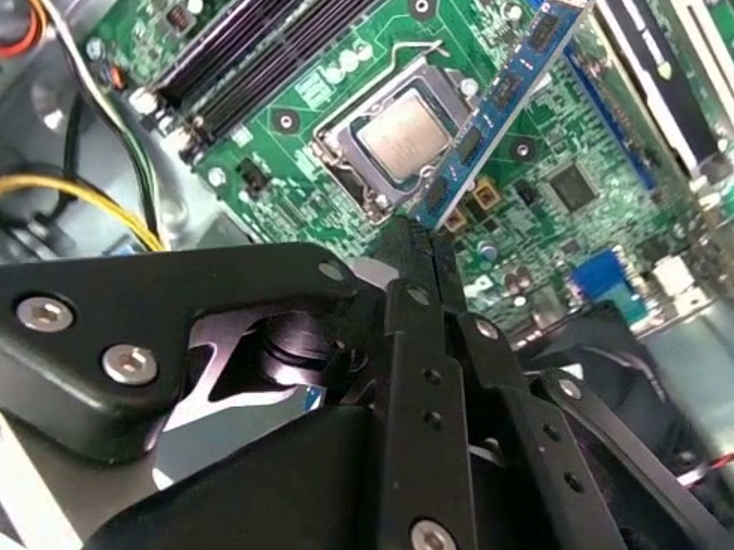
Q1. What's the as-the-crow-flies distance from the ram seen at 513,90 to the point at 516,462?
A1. about 4.8 in

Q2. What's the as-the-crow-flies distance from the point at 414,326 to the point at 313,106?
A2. about 6.9 in

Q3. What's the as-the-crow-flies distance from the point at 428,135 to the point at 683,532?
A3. about 7.8 in

